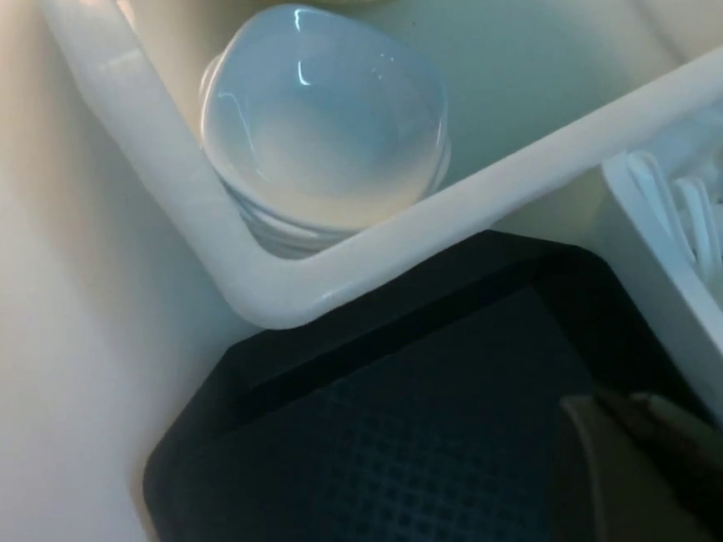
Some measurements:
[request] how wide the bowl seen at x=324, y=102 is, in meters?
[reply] 0.133 meters
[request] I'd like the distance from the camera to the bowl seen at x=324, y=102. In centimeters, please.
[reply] 43.4 centimeters
